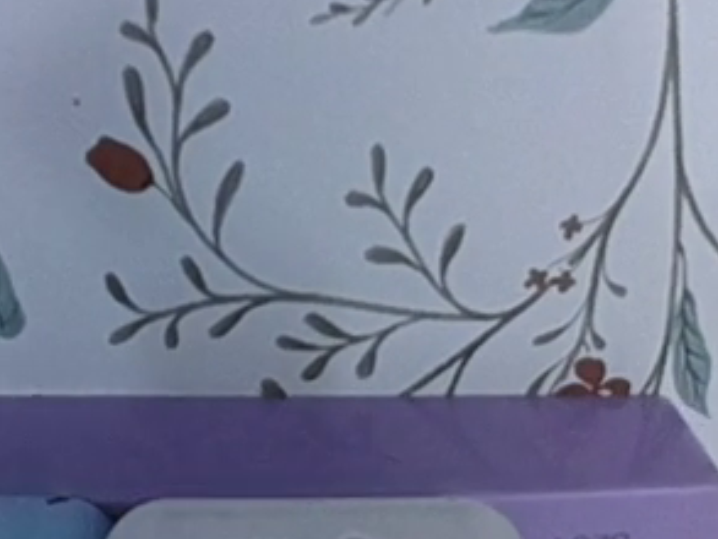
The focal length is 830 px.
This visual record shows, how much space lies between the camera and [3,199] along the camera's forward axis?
5.11 inches

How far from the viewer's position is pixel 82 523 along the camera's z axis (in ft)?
0.367

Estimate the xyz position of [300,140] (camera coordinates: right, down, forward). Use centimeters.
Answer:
(-0.9, -2.1, 13.2)

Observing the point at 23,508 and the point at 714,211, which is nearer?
the point at 23,508

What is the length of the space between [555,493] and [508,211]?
0.155 feet

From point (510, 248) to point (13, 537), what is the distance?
93 millimetres

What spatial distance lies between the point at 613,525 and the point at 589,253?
47mm

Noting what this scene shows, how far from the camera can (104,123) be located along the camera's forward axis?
12.7 centimetres

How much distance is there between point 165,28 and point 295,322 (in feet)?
0.179

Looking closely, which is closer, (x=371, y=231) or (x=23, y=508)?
(x=23, y=508)

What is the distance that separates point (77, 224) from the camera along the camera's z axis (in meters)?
0.133

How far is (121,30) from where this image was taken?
0.122 metres

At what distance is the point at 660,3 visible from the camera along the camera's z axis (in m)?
0.128

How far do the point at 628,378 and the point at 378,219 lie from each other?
6.0 centimetres

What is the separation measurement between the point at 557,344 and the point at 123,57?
0.091 m

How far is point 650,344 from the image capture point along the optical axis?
153 millimetres

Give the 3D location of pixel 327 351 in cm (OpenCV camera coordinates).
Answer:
(-0.6, 1.5, 14.7)

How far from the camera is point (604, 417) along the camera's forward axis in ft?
0.487

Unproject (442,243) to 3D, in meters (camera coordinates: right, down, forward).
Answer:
(0.014, -0.004, 0.141)

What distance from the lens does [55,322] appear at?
140mm
